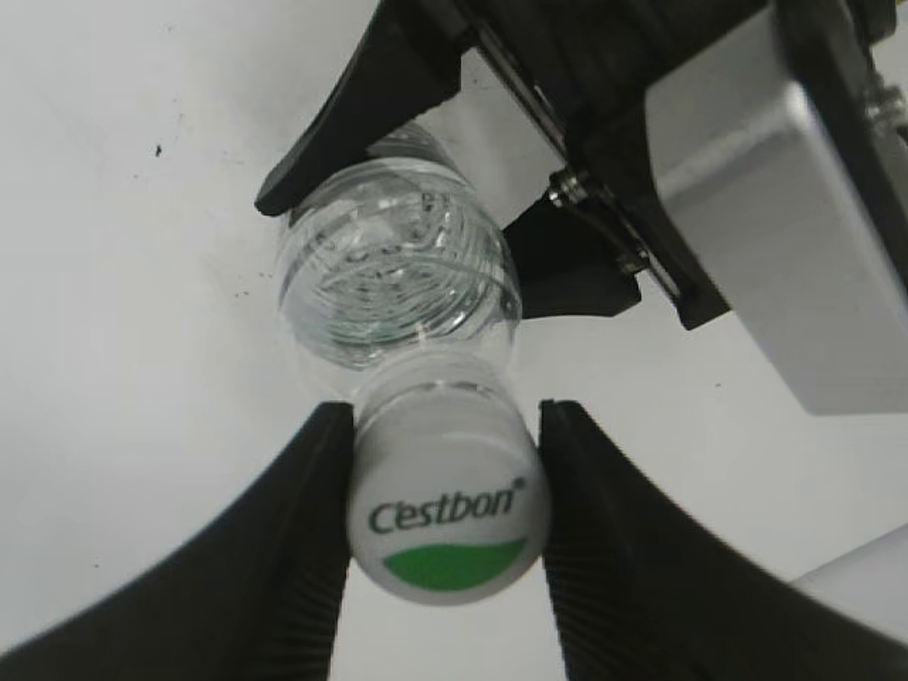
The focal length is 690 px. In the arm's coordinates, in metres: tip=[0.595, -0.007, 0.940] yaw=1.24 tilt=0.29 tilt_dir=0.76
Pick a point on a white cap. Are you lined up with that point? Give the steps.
White cap: at (447, 512)
Spot straight below the gripper: (450, 461)
Gap right in the picture ~ -0.005 m
Gap up in the picture ~ 0.007 m, ignoring height (the point only appears below the landing spot because of the viewpoint)
Picture right, in the arm's axes = (cos(yaw), sin(yaw)) = (cos(1.24), sin(1.24)) = (0.325, 0.946)
Picture up, in the arm's axes = (-sin(yaw), cos(yaw)) = (-0.946, 0.325)
Move = gap right * picture right + gap up * picture up = -0.005 * (0.325, 0.946) + 0.007 * (-0.946, 0.325) = (-0.008, -0.002) m
Goal = tip + move = (0.595, -0.007) + (-0.008, -0.002) = (0.587, -0.009) m
Length of the move = sqrt((-0.008)**2 + (-0.002)**2) = 0.008 m
Lined up (within 0.02 m)? 0.008 < 0.02, so yes
